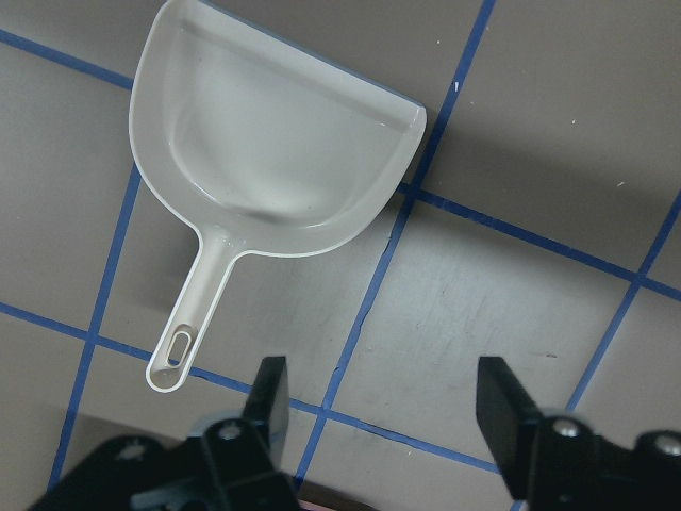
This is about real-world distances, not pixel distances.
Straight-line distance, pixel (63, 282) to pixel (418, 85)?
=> Estimated: 37.1 cm.
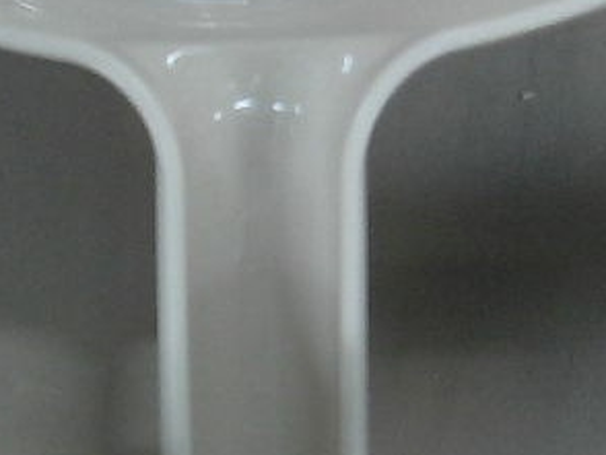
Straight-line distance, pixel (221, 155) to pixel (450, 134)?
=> Estimated: 6.8 cm.
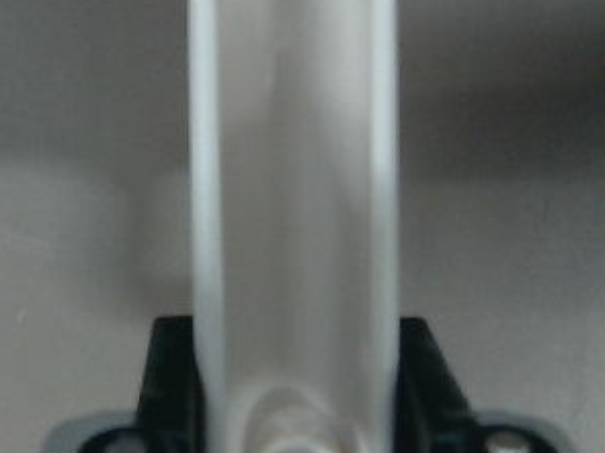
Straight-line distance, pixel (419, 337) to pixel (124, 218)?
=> Estimated: 9.6 cm.
